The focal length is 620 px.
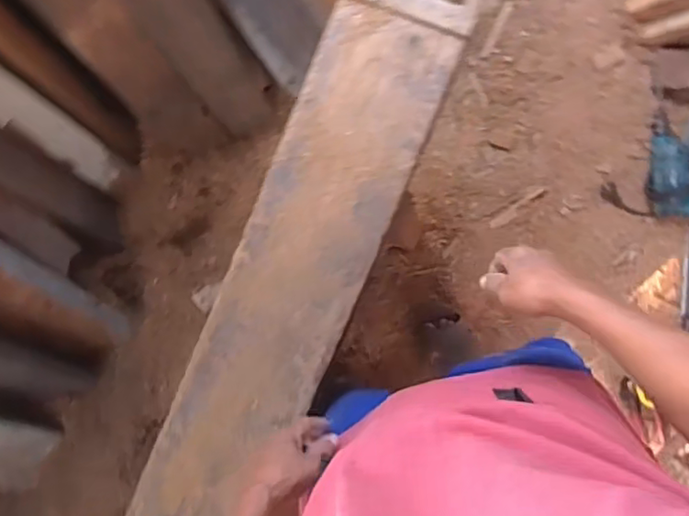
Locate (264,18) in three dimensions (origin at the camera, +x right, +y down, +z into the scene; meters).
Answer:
(-0.146, -0.419, 1.095)

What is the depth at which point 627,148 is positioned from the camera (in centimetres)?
137.3

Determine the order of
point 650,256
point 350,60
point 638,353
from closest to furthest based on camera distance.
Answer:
point 638,353 < point 350,60 < point 650,256

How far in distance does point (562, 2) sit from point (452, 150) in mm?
377

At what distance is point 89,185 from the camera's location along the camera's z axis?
117.0cm

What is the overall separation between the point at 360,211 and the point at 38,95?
1.928 ft

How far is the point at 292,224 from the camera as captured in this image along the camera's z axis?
841 millimetres

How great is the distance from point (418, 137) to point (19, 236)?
741mm

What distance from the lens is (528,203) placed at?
1404 mm

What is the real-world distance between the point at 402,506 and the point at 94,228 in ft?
3.39

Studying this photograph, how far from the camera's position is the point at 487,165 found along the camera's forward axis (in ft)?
4.58

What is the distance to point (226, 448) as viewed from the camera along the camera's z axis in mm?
825

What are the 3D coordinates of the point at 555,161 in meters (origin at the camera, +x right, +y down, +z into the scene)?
(0.458, -0.209, 1.399)

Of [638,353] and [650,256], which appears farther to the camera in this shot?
[650,256]

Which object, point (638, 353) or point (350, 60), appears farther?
point (350, 60)

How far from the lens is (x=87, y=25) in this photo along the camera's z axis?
95.7cm

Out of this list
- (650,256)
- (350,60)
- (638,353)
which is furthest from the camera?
(650,256)

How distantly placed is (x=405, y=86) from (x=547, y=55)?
2.208ft

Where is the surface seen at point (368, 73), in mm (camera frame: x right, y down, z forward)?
(28, -248, 848)

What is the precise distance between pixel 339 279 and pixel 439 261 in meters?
0.62

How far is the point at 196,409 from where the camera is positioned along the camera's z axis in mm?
834

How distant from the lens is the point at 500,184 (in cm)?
140.1
